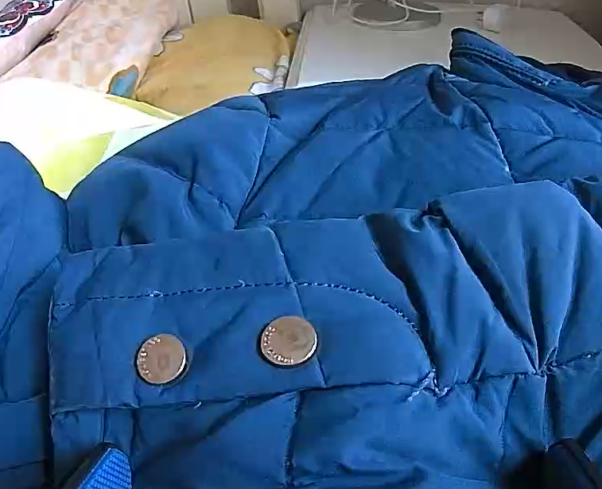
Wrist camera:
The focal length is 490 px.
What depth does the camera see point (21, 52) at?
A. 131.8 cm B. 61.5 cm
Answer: B. 61.5 cm
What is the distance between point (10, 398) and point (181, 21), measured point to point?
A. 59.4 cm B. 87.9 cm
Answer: B. 87.9 cm
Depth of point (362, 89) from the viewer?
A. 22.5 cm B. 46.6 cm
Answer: A. 22.5 cm
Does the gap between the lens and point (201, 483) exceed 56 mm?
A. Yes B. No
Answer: A. Yes
